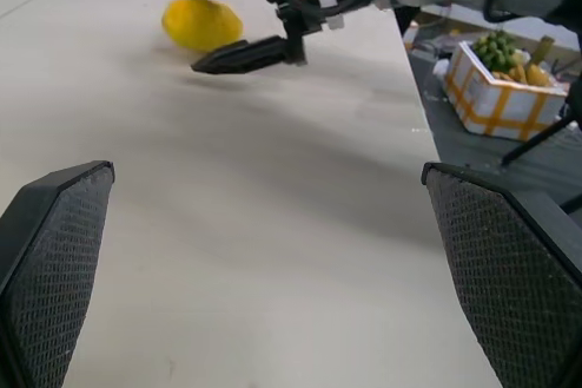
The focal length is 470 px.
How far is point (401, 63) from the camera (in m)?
0.46
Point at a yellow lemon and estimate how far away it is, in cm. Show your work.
Pixel: (198, 24)
Edge pixels: (164, 13), (239, 36)
Size in the image = sqrt((239 - 164)^2 + (36 - 13)^2) = 78 px
Physical size ≈ 6.6 cm
Depth = focal length * physical size / size in the image = 470 * 6.6 / 78 = 39.8 cm
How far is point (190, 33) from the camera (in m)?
0.38
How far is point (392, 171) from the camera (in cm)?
30.9
